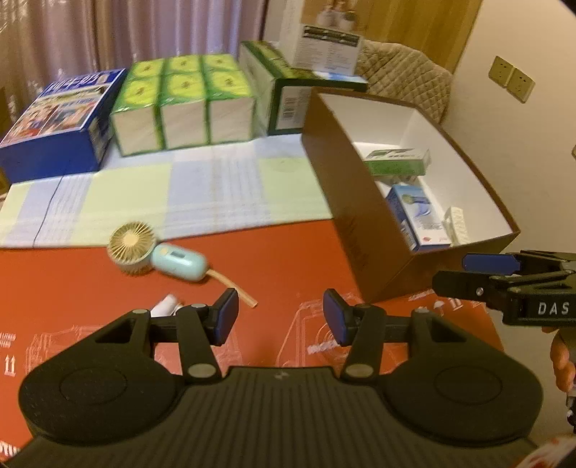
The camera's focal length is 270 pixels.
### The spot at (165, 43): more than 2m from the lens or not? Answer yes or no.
no

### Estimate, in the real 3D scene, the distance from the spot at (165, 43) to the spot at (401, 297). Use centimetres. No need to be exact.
That's roughly 149cm.

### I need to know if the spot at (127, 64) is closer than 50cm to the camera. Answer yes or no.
no

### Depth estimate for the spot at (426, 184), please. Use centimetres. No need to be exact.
It's about 49cm away.

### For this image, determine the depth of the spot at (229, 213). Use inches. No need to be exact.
15in, roughly.

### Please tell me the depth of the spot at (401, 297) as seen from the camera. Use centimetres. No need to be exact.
Close to 33cm.

